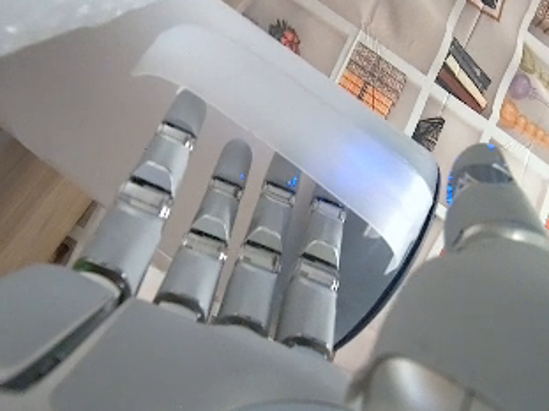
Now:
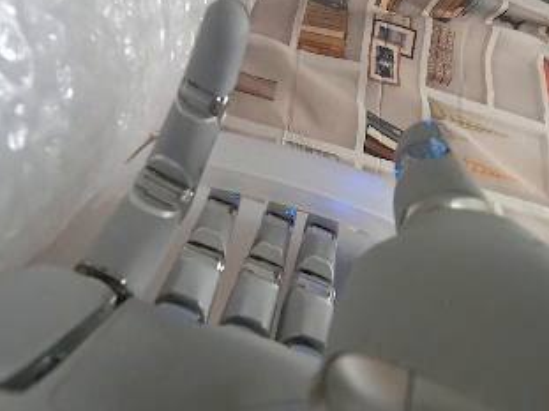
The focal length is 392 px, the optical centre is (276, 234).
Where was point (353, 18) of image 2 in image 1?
out of view
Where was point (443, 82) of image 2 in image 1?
[548, 32]
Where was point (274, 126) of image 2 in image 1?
[351, 21]
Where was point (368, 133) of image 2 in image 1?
[446, 62]
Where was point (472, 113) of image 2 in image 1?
out of view
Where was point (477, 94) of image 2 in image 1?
out of view
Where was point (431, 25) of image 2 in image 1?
out of view
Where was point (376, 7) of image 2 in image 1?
out of view
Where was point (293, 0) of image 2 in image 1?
out of view
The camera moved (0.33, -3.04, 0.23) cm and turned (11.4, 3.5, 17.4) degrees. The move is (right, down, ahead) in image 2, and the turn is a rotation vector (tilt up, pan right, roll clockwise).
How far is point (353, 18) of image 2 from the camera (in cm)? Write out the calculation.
Same point in image 1: out of view, so can't triangulate
Depth by eye: about 91.7 cm
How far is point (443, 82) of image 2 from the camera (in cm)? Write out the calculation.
Same point in image 1: (548, 32)
Lens distortion: small, but non-square pixels can throw off triangulation
Depth by eye: about 88.7 cm
